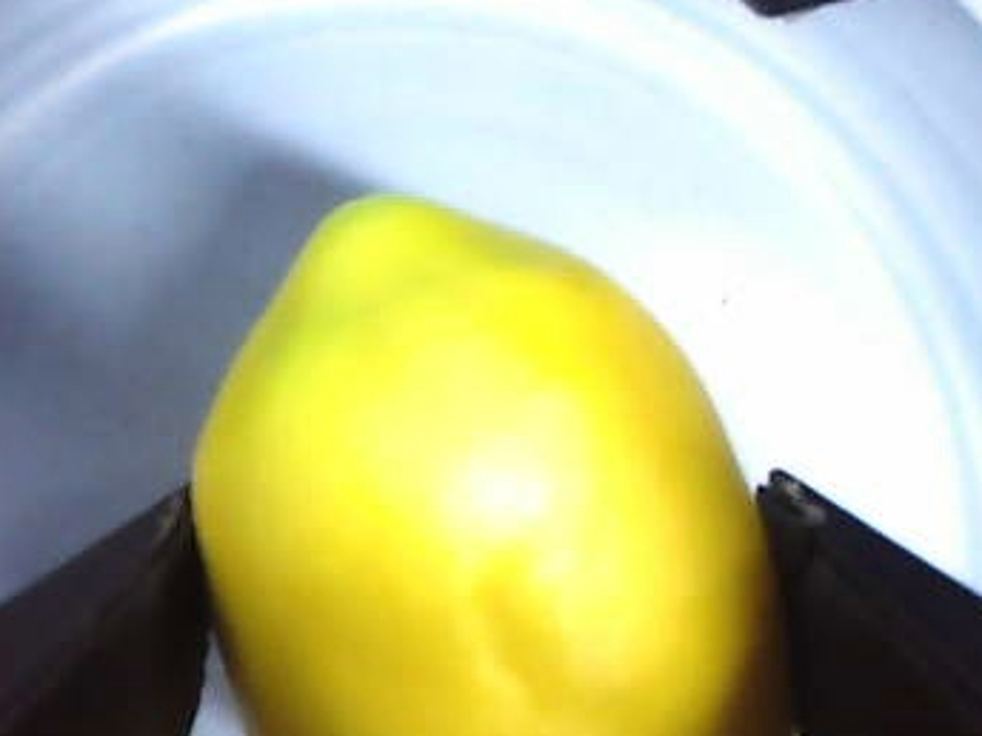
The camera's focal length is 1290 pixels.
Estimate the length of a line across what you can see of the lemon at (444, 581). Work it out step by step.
Actual size ≈ 4.9 cm
Edges: (218, 615), (763, 534)
Size in pixels = √((763 − 218)² + (615 − 534)²) = 551 px
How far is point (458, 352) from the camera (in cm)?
10.9
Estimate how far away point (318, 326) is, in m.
0.116
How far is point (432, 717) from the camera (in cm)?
10.3
